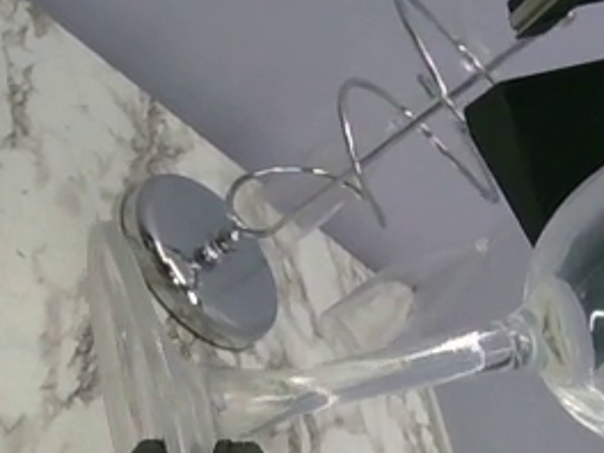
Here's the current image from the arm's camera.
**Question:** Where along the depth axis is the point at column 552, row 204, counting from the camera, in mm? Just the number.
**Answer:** 226

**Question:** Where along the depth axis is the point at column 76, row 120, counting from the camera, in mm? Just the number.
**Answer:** 669

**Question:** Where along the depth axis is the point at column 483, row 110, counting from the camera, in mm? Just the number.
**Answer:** 237

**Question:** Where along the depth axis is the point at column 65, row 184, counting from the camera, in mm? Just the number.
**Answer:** 610

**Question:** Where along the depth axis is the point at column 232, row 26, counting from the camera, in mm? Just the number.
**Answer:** 803

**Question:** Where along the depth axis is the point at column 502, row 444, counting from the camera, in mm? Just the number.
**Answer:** 837

